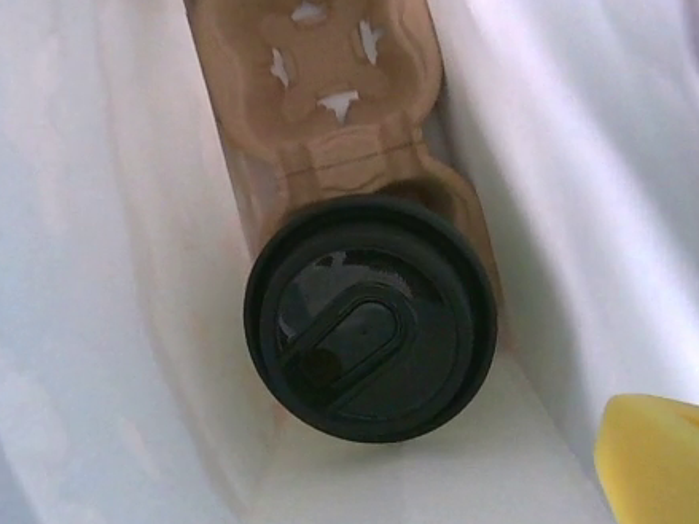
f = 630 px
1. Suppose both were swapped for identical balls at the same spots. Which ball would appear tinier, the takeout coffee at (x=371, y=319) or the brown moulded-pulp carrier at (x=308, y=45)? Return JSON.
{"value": "the brown moulded-pulp carrier"}
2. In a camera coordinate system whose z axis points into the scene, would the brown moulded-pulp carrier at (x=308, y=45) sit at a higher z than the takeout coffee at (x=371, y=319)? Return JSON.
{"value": "yes"}
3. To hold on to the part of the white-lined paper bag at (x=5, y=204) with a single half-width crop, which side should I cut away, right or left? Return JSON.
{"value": "right"}
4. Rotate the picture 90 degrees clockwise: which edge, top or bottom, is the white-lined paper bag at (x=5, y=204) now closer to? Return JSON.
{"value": "top"}
